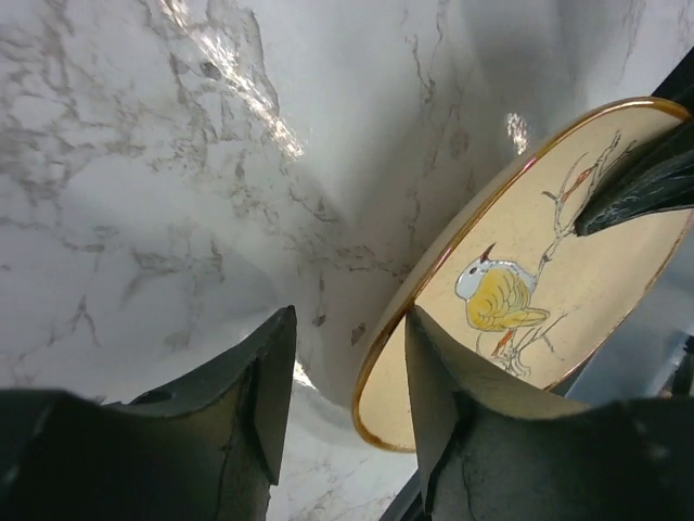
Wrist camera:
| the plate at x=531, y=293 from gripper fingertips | 11.3 centimetres |
